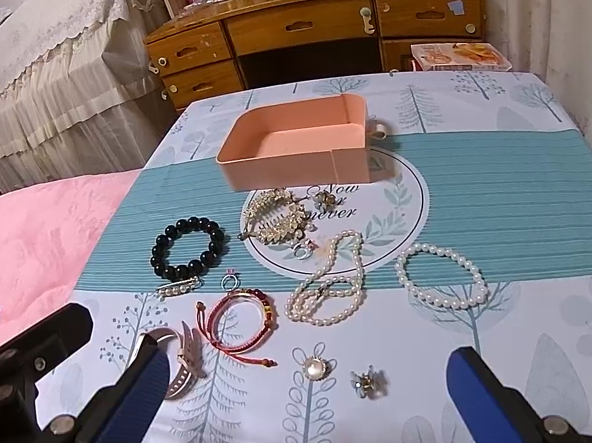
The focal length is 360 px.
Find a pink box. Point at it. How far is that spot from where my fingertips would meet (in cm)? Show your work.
Where the fingertips would meet: at (311, 347), depth ≈ 12.9 cm
Pink box: at (305, 142), depth ≈ 46.4 cm
Ahead = object depth - fingertip depth = 46.4 - 12.9 = 33.5 cm
Right of the fingertips ≈ -0.5 cm
Down from the fingertips ≈ -17.9 cm
Total distance = sqrt(ahead^2 + right^2 + down^2) = sqrt(33.5^2 + (-0.5)^2 + (-17.9)^2) = 38.0 cm
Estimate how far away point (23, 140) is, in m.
1.369
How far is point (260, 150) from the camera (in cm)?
47.4
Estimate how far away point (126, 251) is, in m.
0.413
